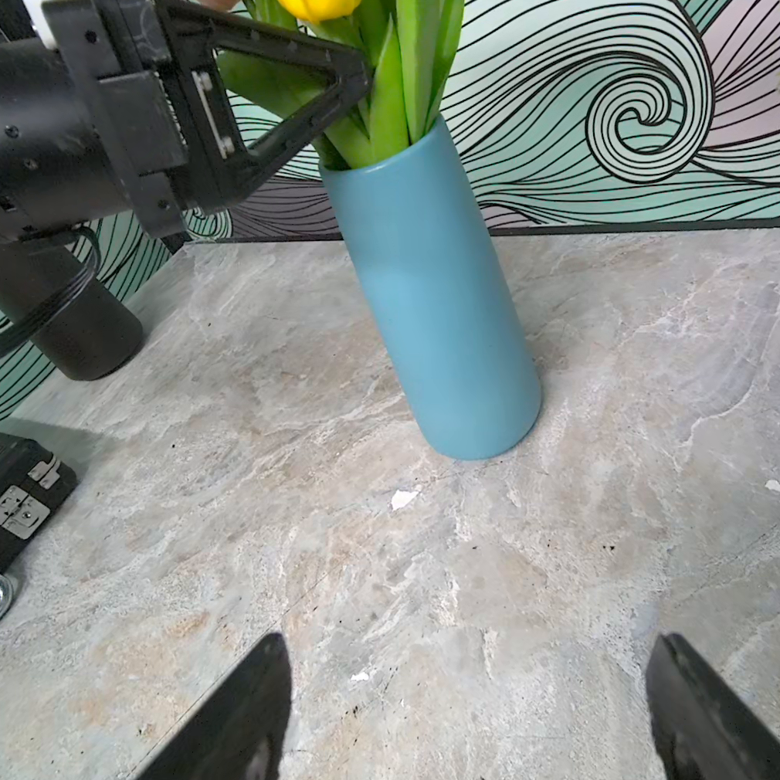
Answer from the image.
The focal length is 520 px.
Question: Exceeds 0.1 metres in width: the blue vase seen at (410, 220)?
Answer: Nope.

Question: Find the distance between the blue vase seen at (410, 220) and the camera.
Answer: Approximately 0.268 metres.

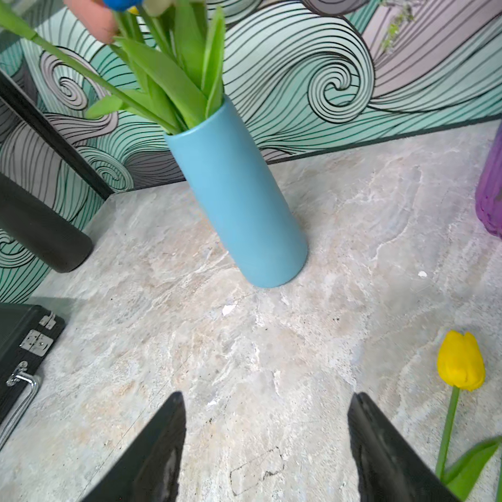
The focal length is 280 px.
Question: Find the distance between the yellow tulip bud seen at (461, 364) and the camera.
Answer: Approximately 0.232 metres.

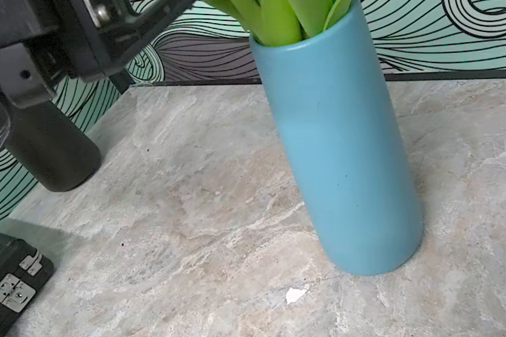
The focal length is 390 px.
Question: Find the distance between the blue vase seen at (321, 74) and the camera.
Answer: Approximately 0.232 metres.

